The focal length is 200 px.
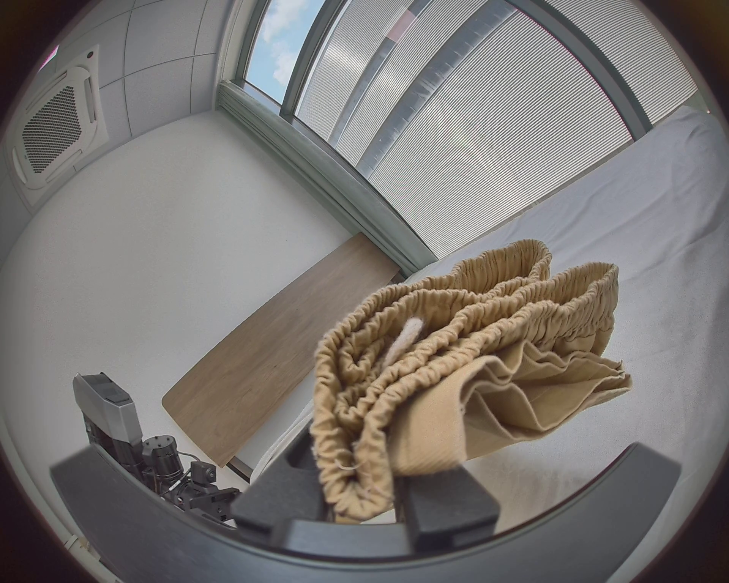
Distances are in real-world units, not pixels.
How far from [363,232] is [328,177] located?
17.41 inches

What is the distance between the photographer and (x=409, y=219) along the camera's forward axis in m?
1.240

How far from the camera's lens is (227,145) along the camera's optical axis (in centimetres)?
114.7

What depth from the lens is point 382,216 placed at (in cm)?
117.7

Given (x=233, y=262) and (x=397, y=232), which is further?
(x=397, y=232)

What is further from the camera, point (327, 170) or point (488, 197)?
point (327, 170)

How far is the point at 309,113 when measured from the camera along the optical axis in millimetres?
1128

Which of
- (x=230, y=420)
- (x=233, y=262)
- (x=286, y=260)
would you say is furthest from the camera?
(x=286, y=260)

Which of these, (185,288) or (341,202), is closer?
(185,288)

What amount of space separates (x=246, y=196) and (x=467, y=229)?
142.4 centimetres

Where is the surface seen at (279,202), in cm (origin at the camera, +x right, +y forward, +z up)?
(-58.2, 122.7, 61.7)

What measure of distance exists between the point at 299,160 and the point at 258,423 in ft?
5.162

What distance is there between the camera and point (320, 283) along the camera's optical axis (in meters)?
1.089

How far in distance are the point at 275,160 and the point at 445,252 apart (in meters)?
1.472

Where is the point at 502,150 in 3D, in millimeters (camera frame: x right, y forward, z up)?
(669, 692, 677)

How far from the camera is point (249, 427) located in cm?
66.9

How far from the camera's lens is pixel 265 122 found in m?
1.100

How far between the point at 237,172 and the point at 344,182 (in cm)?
80.2

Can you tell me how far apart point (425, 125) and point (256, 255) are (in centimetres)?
117.6

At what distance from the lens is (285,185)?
129.9cm

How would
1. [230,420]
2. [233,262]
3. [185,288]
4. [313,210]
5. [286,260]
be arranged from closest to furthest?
1. [230,420]
2. [185,288]
3. [233,262]
4. [286,260]
5. [313,210]

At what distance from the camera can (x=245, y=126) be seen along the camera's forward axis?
1256 millimetres

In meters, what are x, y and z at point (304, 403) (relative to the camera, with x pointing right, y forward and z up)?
(-0.275, 0.823, -0.520)
